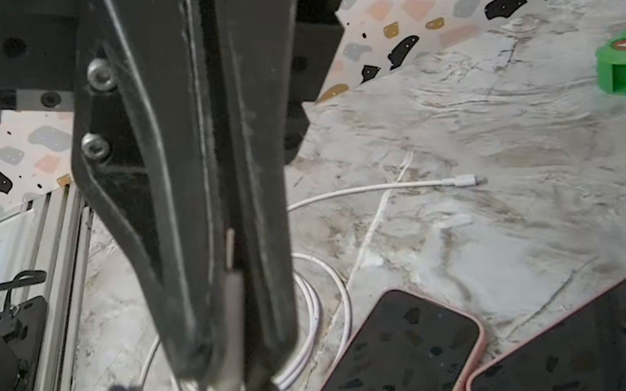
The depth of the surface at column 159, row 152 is 8.6 cm.
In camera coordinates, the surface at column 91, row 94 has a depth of 11.1 cm.
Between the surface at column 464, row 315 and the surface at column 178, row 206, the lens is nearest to the surface at column 178, row 206.
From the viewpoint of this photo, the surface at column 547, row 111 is 54.3 cm away.
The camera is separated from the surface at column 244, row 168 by 9.3 cm.
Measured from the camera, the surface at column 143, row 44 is 9.1 cm away.
